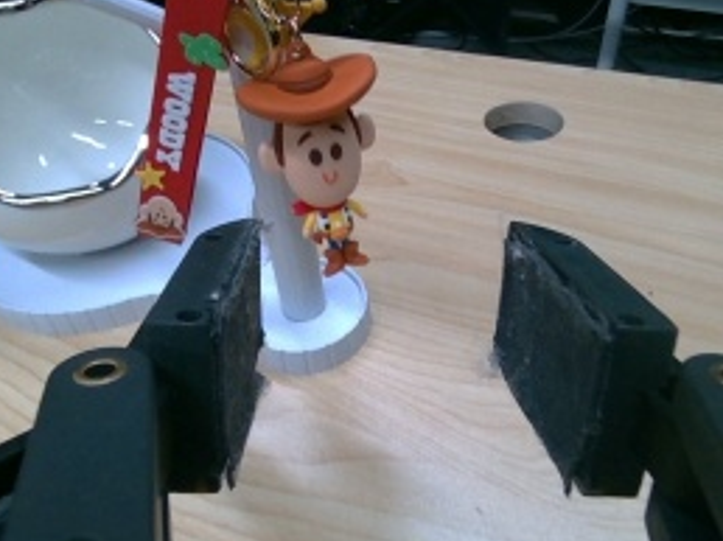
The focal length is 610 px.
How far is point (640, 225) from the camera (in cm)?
30.8
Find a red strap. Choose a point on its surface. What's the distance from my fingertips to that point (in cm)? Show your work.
Where the fingertips would meet: at (380, 295), depth: about 11.2 cm
Red strap: at (191, 60), depth: about 17.3 cm
Ahead = object depth - fingertip depth = 17.3 - 11.2 = 6.1 cm
Right of the fingertips: about -4.9 cm
Down from the fingertips: about -6.3 cm
Straight-line distance = sqrt(ahead^2 + right^2 + down^2) = sqrt(6.1^2 + (-4.9)^2 + (-6.3)^2) = 10.0 cm
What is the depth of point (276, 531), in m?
0.21
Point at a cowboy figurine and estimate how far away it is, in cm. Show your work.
Pixel: (323, 135)
Opposite edges: (306, 49), (306, 236)
Apparent size = 236 - 49 = 187 px
Physical size: about 5.9 cm
Distance = focal length * physical size / apparent size = 610 * 5.9 / 187 = 19.2 cm
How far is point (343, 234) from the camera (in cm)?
19.8
